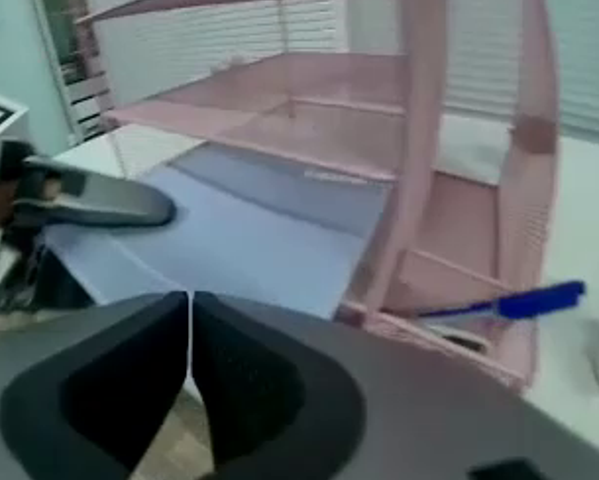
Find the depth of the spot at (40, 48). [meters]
I'd estimate 1.117 m.
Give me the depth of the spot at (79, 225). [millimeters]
Approximately 155 mm.
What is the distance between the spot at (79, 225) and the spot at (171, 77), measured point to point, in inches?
It's about 37.1 in.
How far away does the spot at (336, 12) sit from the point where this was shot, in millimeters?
It's about 546 mm away.
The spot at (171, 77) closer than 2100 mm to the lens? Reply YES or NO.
YES
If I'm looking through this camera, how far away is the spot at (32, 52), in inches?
That's 42.6 in.
